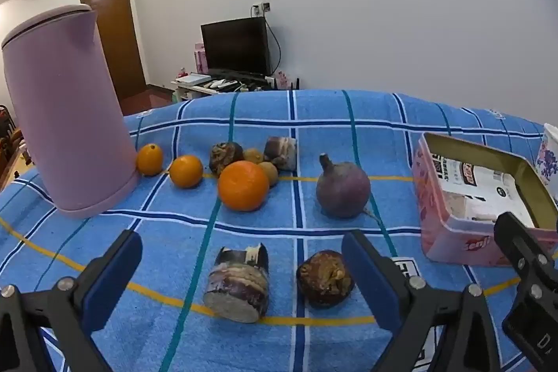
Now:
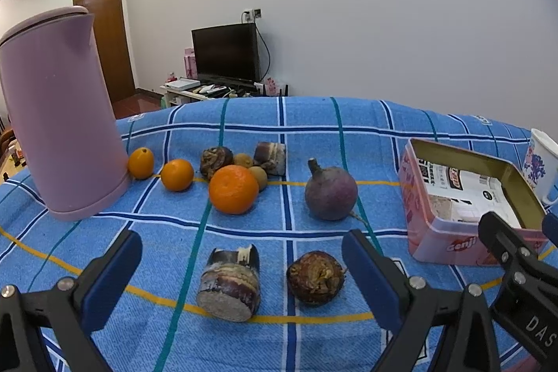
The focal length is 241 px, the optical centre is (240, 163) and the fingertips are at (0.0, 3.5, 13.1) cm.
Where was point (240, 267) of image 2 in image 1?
[248, 267]
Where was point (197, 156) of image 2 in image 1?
[207, 152]
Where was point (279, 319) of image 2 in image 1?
[288, 321]
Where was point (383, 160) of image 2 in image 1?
[397, 155]
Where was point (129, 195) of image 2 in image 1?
[138, 192]
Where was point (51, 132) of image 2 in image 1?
[58, 130]
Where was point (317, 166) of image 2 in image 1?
[329, 162]
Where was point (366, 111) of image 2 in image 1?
[379, 104]
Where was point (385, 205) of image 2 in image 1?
[399, 201]
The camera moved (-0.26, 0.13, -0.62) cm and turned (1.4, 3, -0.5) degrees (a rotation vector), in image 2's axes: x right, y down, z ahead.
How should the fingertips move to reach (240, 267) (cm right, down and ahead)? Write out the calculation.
In image 1: (248, 267)
Lens distortion: small
Corrected for the turn = (248, 267) rotated by (-1.4, -3, 0.5) degrees = (234, 274)
Parallax in y = 274 - 267 = 7 px, too small to triangulate
Estimated depth ≈ 14.3 cm
Right of the camera ≈ 0.0 cm
Down from the camera ≈ 6.6 cm
From the fingertips = (right, down, depth) - fingertips = (0.0, 6.6, 14.3) - (0.0, 3.5, 13.1) = (0.0, 3.1, 1.2) cm
Would the fingertips close on that exact spot? no
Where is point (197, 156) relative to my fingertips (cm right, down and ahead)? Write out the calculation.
In image 1: (207, 152)
Lens distortion: small
Corrected for the turn = (207, 152) rotated by (-1.4, -3, 0.5) degrees = (194, 157)
Parallax in x = 194 - 197 = -3 px, too small to triangulate
Estimated depth ≈ 30.9 cm
Right of the camera = (x - centre x) * depth / focal length = (197 - 240) * 30.9 / 241 = -5.5 cm
Down from the camera = (y - centre y) * depth / focal length = (156 - 163) * 30.9 / 241 = -0.9 cm
From the fingertips = (right, down, depth) - fingertips = (-5.5, -0.9, 30.9) - (0.0, 3.5, 13.1) = (-5.5, -4.4, 17.8) cm
Would the fingertips close on that exact spot? no
